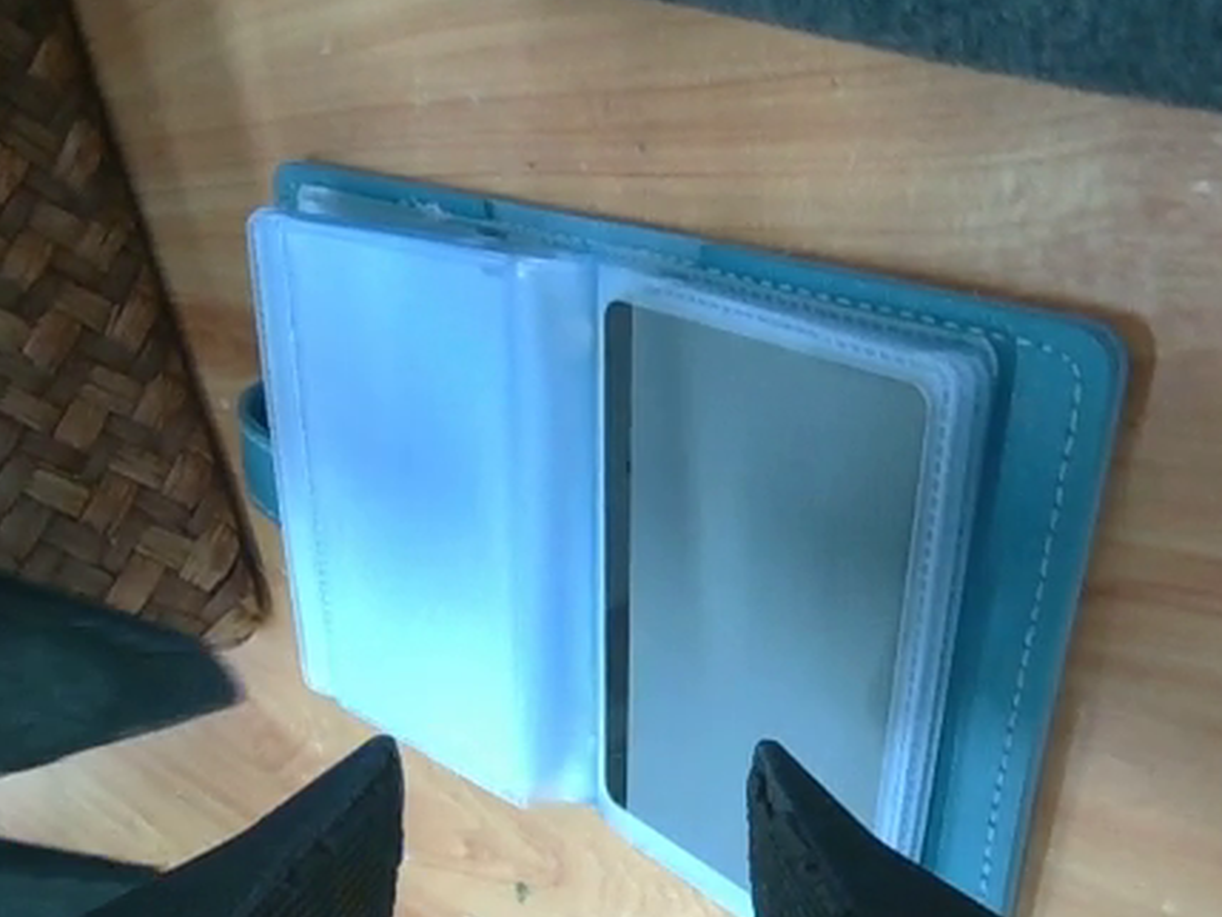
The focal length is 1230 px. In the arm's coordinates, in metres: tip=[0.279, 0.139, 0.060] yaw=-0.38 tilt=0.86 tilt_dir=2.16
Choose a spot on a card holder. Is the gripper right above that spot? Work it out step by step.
Card holder: pixel (687, 474)
Spot straight below the gripper: (750, 669)
Gap right in the image ≈ -0.011 m
Gap up in the image ≈ 0.026 m
Image right, in the arm's axes = (cos(yaw), sin(yaw)) = (cos(-0.38), sin(-0.38)) = (0.929, -0.371)
Image up, in the arm's axes = (-sin(yaw), cos(yaw)) = (0.371, 0.929)
Move = gap right × image right + gap up × image up = -0.011 × (0.929, -0.371) + 0.026 × (0.371, 0.929) = (-0.001, 0.028) m
Goal = tip + move = (0.279, 0.139) + (-0.001, 0.028) = (0.278, 0.167) m
Distance to move = √((-0.001)² + 0.028²) = 0.028 m
Lined up (within 0.02 m)? 0.028 ≥ 0.02, so no
